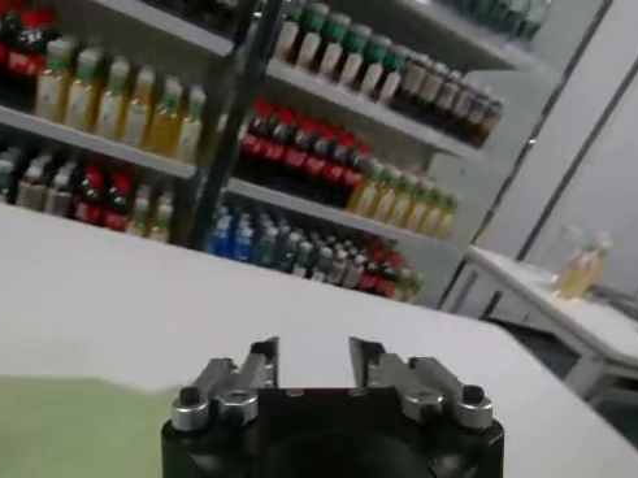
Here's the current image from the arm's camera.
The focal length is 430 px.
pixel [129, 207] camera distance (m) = 1.25
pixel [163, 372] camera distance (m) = 0.37
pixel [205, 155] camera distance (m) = 1.19
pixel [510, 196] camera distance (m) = 2.49
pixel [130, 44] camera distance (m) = 1.30
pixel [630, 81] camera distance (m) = 2.30
